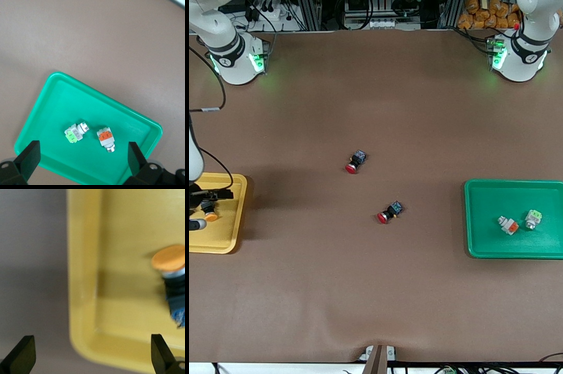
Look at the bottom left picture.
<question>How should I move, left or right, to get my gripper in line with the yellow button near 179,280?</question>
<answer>right</answer>
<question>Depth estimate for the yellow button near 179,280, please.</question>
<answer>18.4 cm</answer>
